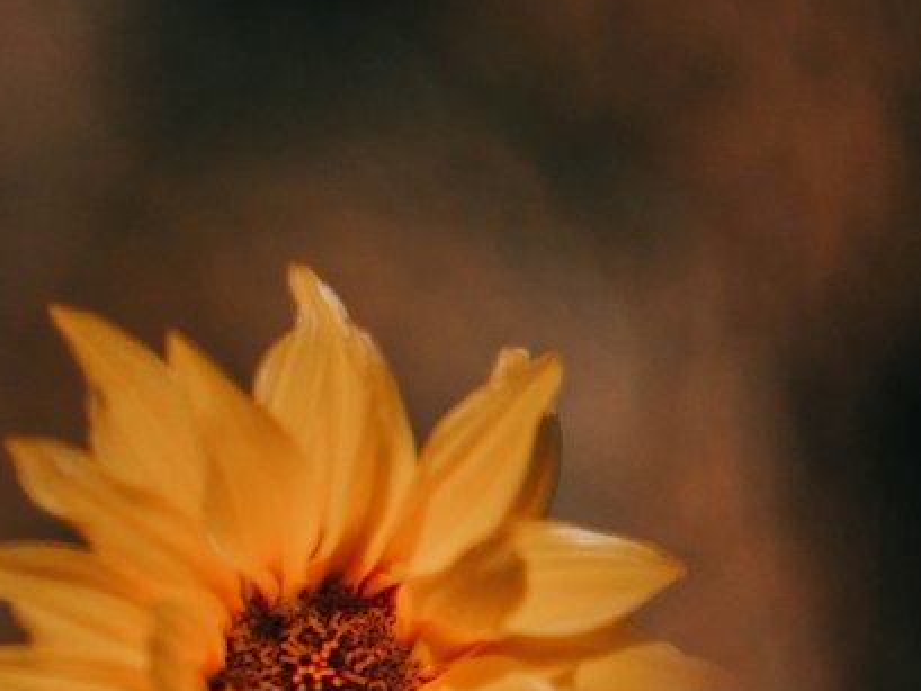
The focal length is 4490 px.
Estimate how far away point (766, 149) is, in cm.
67.8
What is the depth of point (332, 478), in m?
0.51
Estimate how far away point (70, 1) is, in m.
0.65
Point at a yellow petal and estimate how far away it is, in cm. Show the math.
Pixel: (338, 422)
Opposite edges: (305, 268), (368, 557)
Size in the image = sqrt((368 - 305)**2 + (557 - 268)**2) = 296 px
Actual size ~ 3.4 cm
Distance from the camera = focal length * actual size / size in the image = 4490 * 3.4 / 296 = 51.6 cm
